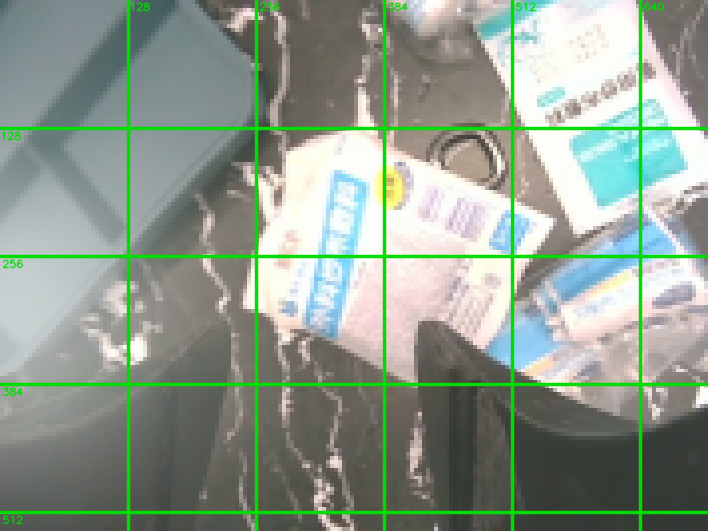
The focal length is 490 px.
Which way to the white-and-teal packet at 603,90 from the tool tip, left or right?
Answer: With the gripper as reference, the white-and-teal packet at 603,90 sits to the right.
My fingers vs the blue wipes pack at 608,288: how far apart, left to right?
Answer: The left/right displacement of the blue wipes pack at 608,288 relative to the tool tip is 107 mm to the right.
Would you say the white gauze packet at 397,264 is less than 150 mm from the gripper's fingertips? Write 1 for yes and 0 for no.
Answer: 1
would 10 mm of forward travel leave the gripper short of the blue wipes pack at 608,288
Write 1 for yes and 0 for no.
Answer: 1
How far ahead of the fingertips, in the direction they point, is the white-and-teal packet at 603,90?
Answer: Projected onto the approach axis, the distance from the fingertips to the white-and-teal packet at 603,90 comes to 98 mm.
